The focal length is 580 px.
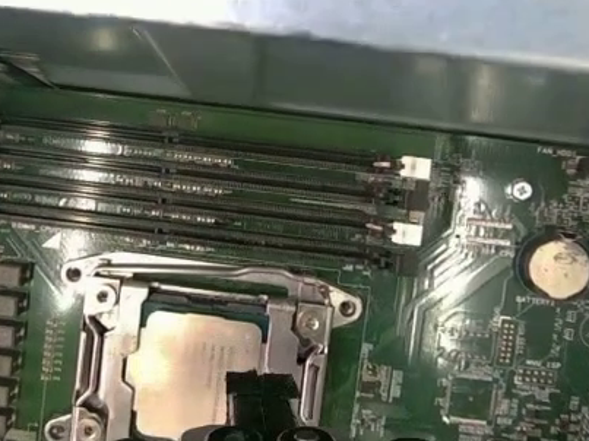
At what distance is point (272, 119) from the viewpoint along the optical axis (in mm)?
196

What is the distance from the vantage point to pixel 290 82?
14.2 centimetres

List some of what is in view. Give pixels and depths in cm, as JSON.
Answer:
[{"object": "cpu", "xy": [176, 367], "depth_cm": 19.5}, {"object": "coin battery", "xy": [560, 262], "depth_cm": 20.3}]

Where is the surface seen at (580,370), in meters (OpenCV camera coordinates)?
(0.097, 0.051, 0.214)

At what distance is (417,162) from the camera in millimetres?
188

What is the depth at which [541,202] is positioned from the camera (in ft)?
0.679

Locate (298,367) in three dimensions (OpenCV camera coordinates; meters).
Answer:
(0.001, 0.049, 0.200)

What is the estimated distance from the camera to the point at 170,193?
0.640ft

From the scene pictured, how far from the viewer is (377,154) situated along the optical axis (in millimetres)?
199

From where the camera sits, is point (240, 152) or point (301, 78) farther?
point (240, 152)

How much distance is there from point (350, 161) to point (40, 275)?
0.377ft

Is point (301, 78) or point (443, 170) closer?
point (301, 78)

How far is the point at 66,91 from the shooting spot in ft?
0.626

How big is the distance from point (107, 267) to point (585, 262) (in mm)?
160

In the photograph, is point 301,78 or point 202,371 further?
point 202,371

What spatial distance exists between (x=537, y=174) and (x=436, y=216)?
37 millimetres

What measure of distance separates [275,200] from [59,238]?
0.077m

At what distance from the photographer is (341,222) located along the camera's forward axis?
0.200 m
